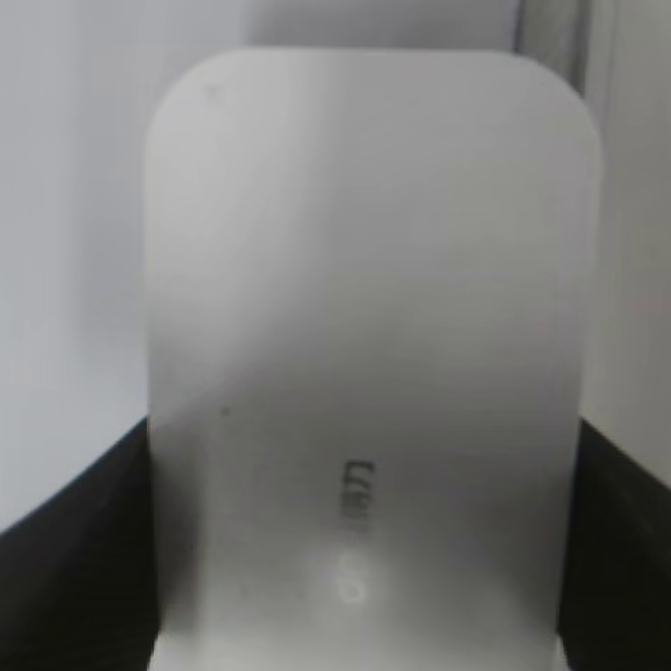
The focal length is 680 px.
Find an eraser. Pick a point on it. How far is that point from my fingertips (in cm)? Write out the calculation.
Where the fingertips would meet: pixel (355, 453), depth ≈ 12.1 cm
Eraser: pixel (373, 281), depth ≈ 9.0 cm
Forward = object depth - fingertip depth = 9.0 - 12.1 = -3.1 cm
Right of the fingertips ≈ 0.3 cm
Down from the fingertips ≈ -2.9 cm
Distance = √(forward² + right² + down²) = √((-3.1)² + 0.3² + (-2.9)²) = 4.3 cm
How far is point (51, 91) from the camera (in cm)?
14.5
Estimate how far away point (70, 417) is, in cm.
15.8
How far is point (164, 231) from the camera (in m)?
0.091
